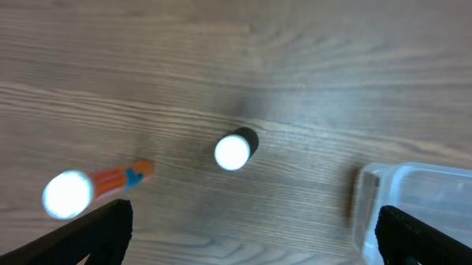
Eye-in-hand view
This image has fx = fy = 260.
Question: With the white cap at (67, 195) as the destination, does the container at (451, 197) travel closer to the camera or farther from the camera?
Answer: closer

Question: Assume the white cap at (67, 195) stays where it is. Does the gripper need to move right to align with it?
Answer: Nope.

Question: For the container at (451, 197) to end up horizontally centred in the image, which way sideways does it need to move?
Answer: left

